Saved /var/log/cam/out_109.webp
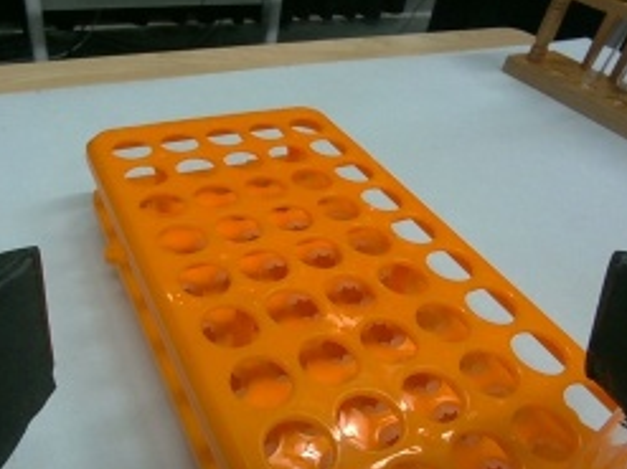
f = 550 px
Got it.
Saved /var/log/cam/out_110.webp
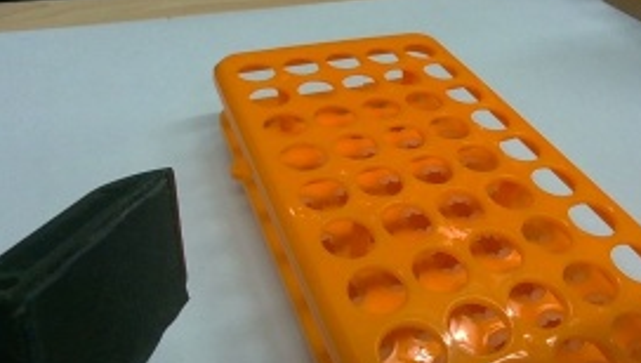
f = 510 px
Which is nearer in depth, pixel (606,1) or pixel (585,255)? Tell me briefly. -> Pretty sure it's pixel (585,255).
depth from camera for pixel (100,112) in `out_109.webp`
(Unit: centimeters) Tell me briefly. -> Roughly 36.0 cm from the viewpoint.
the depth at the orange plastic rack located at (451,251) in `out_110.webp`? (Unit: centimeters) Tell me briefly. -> That's 16.9 cm.
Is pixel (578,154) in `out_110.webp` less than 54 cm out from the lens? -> yes
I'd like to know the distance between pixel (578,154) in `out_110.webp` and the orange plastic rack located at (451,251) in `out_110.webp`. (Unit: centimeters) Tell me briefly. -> Roughly 17.0 cm in a straight line.
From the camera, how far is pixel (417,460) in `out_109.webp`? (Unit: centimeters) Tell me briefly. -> 14.6 cm or so.
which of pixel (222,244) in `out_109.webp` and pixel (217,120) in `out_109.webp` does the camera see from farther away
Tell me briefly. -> I'd go with pixel (217,120) in `out_109.webp`.
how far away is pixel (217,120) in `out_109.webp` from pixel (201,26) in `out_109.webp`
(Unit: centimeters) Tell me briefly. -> The distance is about 215.1 cm.
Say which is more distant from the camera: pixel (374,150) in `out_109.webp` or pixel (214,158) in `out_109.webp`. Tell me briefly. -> Pixel (374,150) in `out_109.webp` lies farther out.
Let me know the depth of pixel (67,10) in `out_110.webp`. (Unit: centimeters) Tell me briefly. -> Looks like 43.6 cm.
